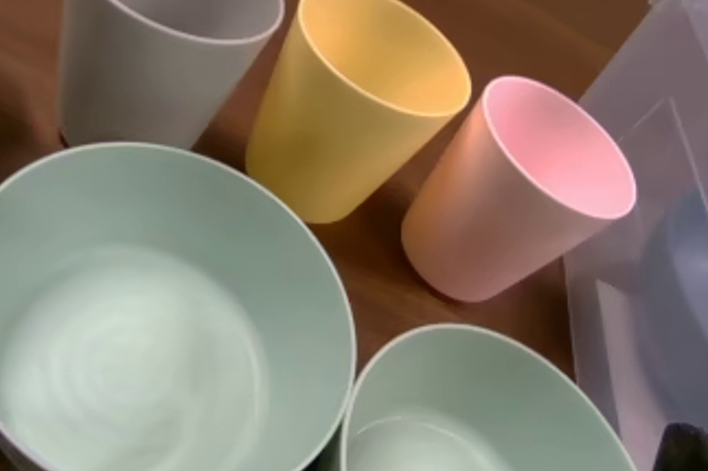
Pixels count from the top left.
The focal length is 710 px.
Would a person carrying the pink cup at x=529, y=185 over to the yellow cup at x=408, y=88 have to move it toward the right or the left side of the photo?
Left.
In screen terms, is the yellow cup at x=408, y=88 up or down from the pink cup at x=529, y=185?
Up.
